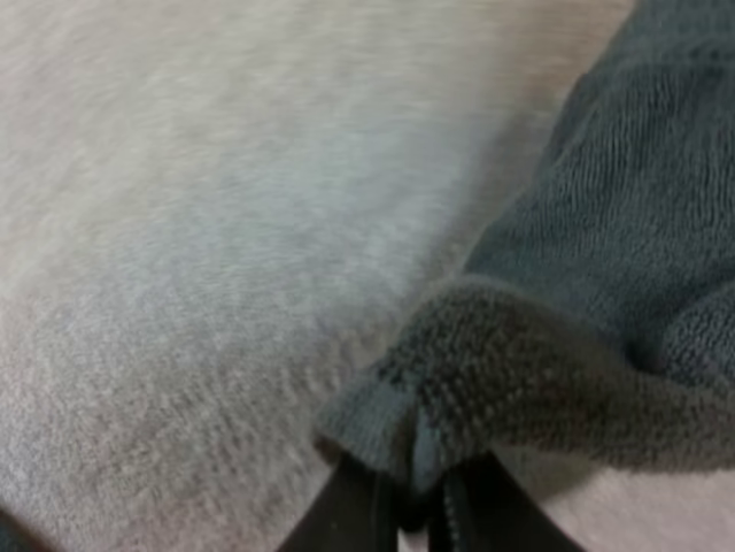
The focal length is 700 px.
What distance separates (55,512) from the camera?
0.327 meters

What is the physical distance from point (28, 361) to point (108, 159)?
0.107 m

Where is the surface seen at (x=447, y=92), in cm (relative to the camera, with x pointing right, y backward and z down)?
(3.3, -35.7, -10.0)

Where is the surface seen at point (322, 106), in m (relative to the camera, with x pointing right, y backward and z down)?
(-0.031, -0.358, -0.093)

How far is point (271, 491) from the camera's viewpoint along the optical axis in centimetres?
32.6

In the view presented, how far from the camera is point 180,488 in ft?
1.074

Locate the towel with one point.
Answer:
(597, 289)

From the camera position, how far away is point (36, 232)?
35.0cm

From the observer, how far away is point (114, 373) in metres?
0.337

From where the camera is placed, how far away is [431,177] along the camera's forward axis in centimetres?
34.9

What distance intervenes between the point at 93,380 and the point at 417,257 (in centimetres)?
16.6

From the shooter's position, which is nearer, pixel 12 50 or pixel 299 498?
pixel 299 498

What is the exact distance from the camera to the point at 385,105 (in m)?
0.357

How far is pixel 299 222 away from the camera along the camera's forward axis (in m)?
0.347

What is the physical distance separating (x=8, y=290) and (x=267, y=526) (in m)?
0.171

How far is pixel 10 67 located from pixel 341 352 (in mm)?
228
